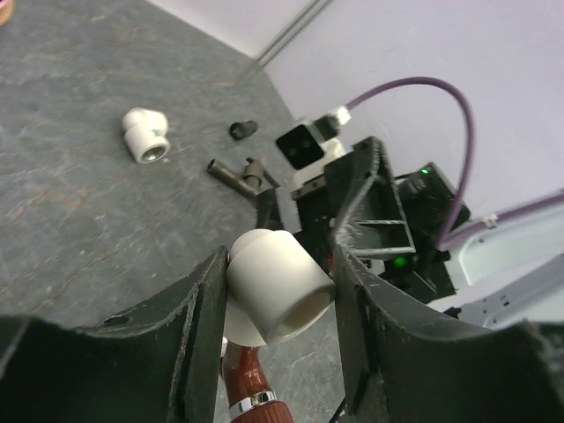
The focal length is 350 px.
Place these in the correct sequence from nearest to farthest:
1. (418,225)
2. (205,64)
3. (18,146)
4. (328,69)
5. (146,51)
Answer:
(18,146), (418,225), (146,51), (205,64), (328,69)

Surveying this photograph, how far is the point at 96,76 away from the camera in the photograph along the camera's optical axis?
39.3 cm

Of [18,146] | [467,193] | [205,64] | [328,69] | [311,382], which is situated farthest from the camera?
[328,69]

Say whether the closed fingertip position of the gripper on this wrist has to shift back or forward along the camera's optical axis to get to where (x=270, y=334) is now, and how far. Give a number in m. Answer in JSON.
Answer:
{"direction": "back", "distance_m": 0.026}

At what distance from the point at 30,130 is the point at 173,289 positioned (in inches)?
11.25

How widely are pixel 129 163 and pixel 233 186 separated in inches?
5.90

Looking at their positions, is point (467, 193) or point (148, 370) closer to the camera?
point (148, 370)

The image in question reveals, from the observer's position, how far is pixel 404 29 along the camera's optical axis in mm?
775

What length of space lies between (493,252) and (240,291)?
32.7 cm

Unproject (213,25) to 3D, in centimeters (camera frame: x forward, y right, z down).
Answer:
(75.4, -16.1, -41.3)

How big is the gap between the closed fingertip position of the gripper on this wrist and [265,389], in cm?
9.5

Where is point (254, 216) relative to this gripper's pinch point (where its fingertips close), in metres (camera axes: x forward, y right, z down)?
(0.342, -0.045, -0.013)

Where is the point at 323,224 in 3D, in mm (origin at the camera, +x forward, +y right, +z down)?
(318, 34, 11)

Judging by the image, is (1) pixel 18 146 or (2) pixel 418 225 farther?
(2) pixel 418 225

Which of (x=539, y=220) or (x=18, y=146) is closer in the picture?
(x=18, y=146)

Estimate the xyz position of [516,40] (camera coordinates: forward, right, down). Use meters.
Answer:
(0.676, 0.455, -0.342)

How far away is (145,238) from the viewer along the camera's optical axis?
32.7 cm

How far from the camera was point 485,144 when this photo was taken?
717 mm

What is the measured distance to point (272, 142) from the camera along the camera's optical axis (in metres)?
0.686

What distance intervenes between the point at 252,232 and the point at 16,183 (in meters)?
0.226

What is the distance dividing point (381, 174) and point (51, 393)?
265mm

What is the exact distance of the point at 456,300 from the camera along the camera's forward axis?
0.777 meters

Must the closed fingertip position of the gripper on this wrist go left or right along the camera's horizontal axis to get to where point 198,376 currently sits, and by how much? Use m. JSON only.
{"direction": "left", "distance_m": 0.022}

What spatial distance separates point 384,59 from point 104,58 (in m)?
0.614

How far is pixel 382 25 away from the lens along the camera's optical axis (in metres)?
0.797

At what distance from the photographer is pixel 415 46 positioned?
76.6cm

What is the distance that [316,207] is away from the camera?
1.090 ft
